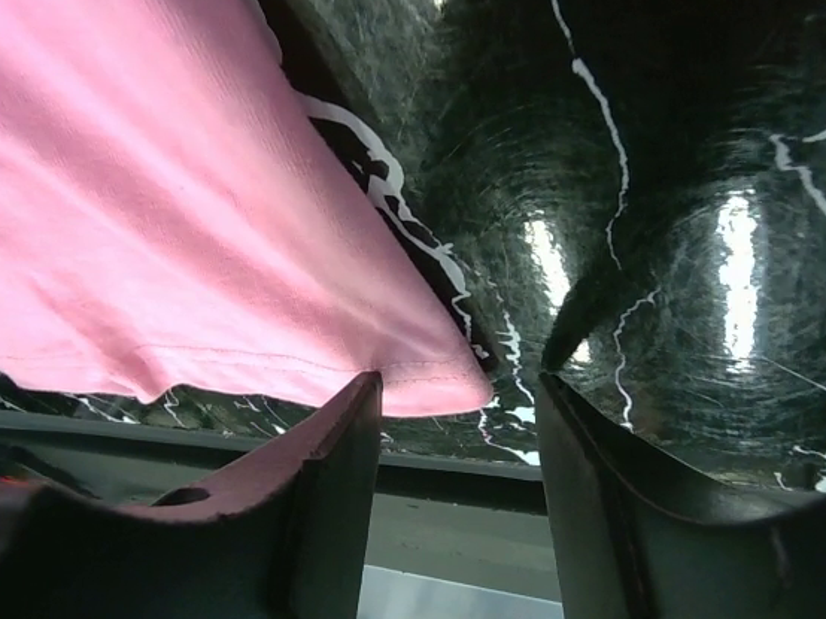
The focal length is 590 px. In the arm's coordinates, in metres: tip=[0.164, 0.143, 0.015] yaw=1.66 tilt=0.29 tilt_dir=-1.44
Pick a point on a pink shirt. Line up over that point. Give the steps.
Pink shirt: at (160, 214)
Where the gripper would land: (458, 381)
Offset right in the image ≈ -0.068 m
Offset up in the image ≈ 0.042 m
Image right, in the arm's axes = (cos(yaw), sin(yaw)) = (cos(1.66), sin(1.66)) = (-0.089, 0.996)
Image up, in the arm's axes = (-sin(yaw), cos(yaw)) = (-0.996, -0.089)
Move = offset right * image right + offset up * image up = -0.068 * (-0.089, 0.996) + 0.042 * (-0.996, -0.089) = (-0.036, -0.071) m
New position = tip + move = (0.164, 0.143) + (-0.036, -0.071) = (0.128, 0.072) m
Distance to move = sqrt((-0.036)^2 + (-0.071)^2) = 0.080 m
Lined up before the move (within 0.02 m)? 0.080 >= 0.02, so no
